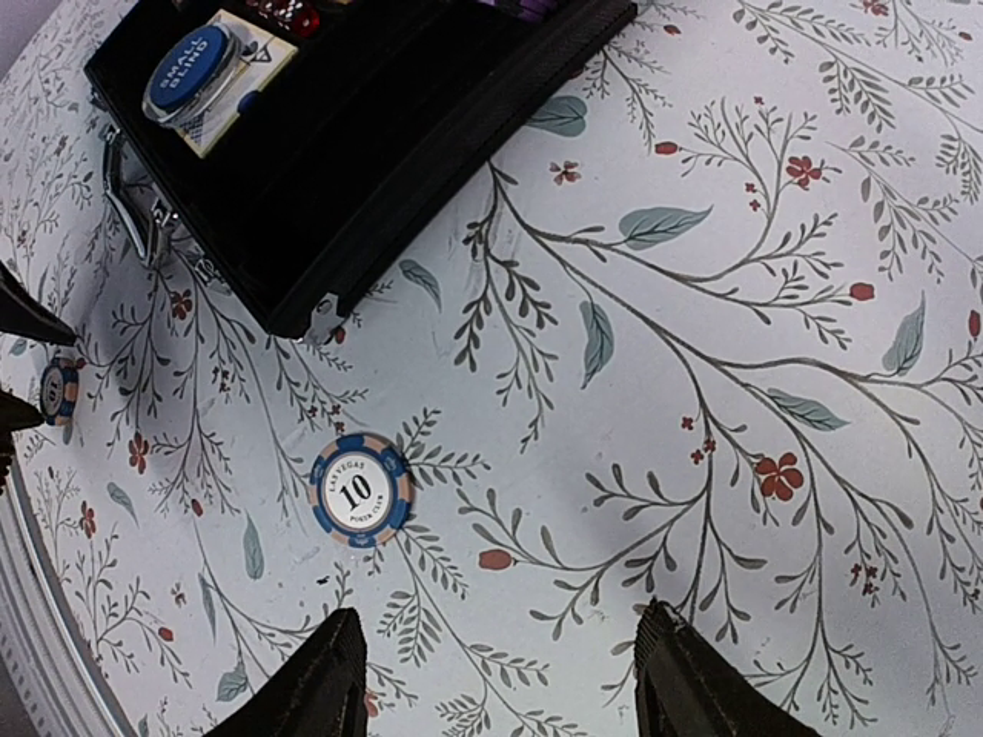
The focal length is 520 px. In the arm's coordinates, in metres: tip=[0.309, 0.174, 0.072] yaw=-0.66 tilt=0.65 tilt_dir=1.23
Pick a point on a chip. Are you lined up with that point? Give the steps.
Chip: pixel (360, 490)
Where the gripper would land if lowered vertically: (549, 566)
Error right in the picture ~ -0.063 m
Error up in the picture ~ 0.024 m
Picture right, in the arm's axes = (cos(yaw), sin(yaw)) = (cos(-0.66), sin(-0.66)) = (0.790, -0.613)
Picture up, in the arm's axes = (-sin(yaw), cos(yaw)) = (0.613, 0.790)
Move = error right * picture right + error up * picture up = -0.063 * (0.790, -0.613) + 0.024 * (0.613, 0.790) = (-0.035, 0.058) m
Target = tip + move = (0.309, 0.174) + (-0.035, 0.058) = (0.274, 0.232) m
Length of the move = sqrt((-0.035)**2 + 0.058**2) = 0.068 m
Lined up (within 0.02 m)? 0.068 >= 0.02, so no
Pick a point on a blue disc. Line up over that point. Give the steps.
Blue disc: pixel (192, 62)
Where the gripper would land if lowered vertically: (549, 566)
Error right in the picture ~ -0.149 m
Error up in the picture ~ 0.212 m
Picture right, in the arm's axes = (cos(yaw), sin(yaw)) = (cos(-0.66), sin(-0.66)) = (0.790, -0.613)
Picture up, in the arm's axes = (-sin(yaw), cos(yaw)) = (0.613, 0.790)
Move = error right * picture right + error up * picture up = -0.149 * (0.790, -0.613) + 0.212 * (0.613, 0.790) = (0.012, 0.259) m
Target = tip + move = (0.309, 0.174) + (0.012, 0.259) = (0.321, 0.433) m
Length of the move = sqrt(0.012**2 + 0.259**2) = 0.259 m
Lined up before moving (within 0.02 m)? 0.259 >= 0.02, so no
